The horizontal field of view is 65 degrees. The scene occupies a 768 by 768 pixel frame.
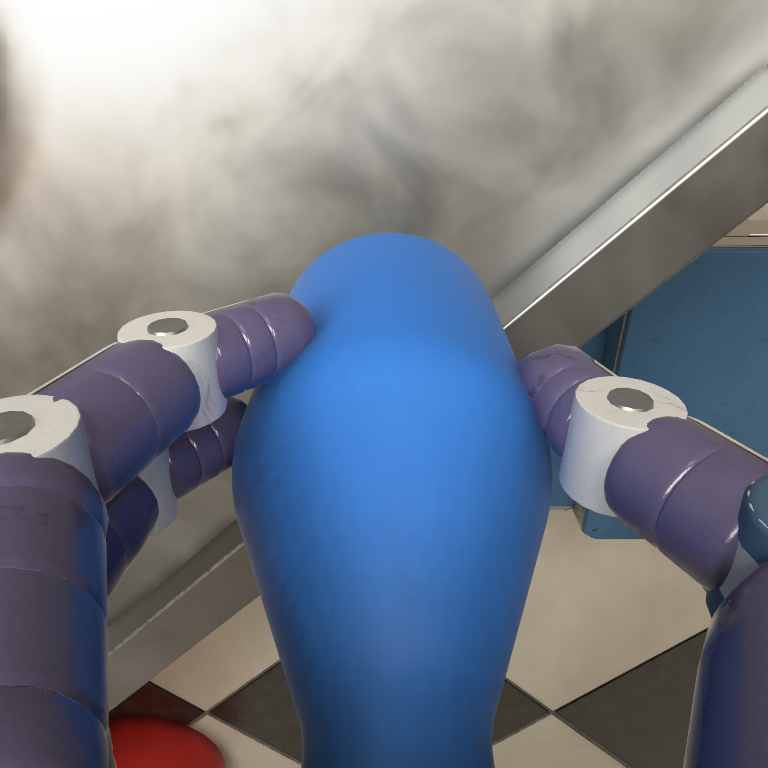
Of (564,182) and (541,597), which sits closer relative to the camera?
(564,182)

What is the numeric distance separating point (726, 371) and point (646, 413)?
100.4 cm

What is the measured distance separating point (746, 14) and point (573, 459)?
20.3 centimetres

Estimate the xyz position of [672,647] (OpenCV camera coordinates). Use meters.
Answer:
(0.813, 0.743, 1.705)

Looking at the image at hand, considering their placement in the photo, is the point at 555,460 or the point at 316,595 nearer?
the point at 316,595

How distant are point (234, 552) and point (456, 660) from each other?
0.238 meters

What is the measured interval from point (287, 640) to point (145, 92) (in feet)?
0.701

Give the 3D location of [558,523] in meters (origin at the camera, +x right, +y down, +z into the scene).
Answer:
(0.425, 0.339, 1.472)

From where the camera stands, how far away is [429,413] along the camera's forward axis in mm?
98

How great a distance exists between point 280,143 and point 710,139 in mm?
157

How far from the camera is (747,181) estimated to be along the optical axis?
0.212 meters

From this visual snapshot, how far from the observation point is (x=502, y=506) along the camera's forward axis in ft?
0.311

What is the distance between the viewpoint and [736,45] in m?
0.218

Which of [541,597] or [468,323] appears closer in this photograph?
[468,323]

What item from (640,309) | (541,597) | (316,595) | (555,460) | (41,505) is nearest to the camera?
(41,505)

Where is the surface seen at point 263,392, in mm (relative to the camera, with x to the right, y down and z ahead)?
(-23, 2, 114)

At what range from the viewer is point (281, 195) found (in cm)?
24.2

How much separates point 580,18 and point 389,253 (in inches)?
5.21

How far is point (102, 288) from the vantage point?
0.261 metres

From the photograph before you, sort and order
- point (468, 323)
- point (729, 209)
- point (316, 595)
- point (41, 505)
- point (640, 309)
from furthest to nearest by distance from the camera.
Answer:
point (640, 309) → point (729, 209) → point (468, 323) → point (316, 595) → point (41, 505)

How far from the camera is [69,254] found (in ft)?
0.832

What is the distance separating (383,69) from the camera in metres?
0.221

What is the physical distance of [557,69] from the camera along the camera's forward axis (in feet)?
0.727
